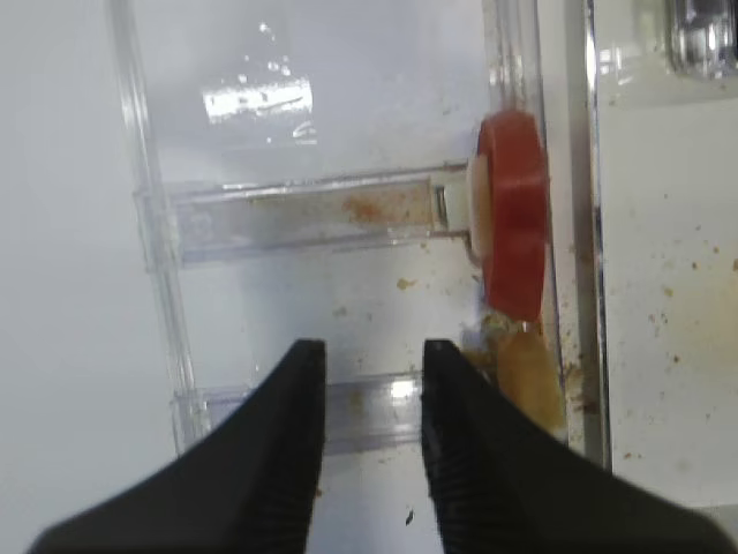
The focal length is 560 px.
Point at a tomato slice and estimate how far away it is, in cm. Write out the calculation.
Location: (513, 268)
Endpoints: (510, 110), (519, 318)
Size in the image = sqrt((519 - 510)^2 + (318 - 110)^2) = 208 px
Physical size: about 7.8 cm
Distance = focal length * physical size / size in the image = 560 * 7.8 / 208 = 21.0 cm
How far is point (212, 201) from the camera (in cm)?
26.5
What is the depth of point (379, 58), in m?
0.255
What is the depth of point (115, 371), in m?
0.277
